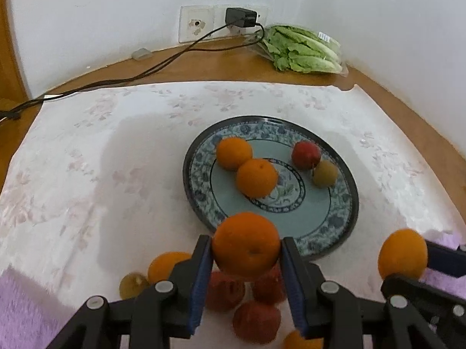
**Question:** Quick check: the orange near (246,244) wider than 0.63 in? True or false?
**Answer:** true

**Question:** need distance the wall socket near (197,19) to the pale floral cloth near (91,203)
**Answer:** 17.5 in

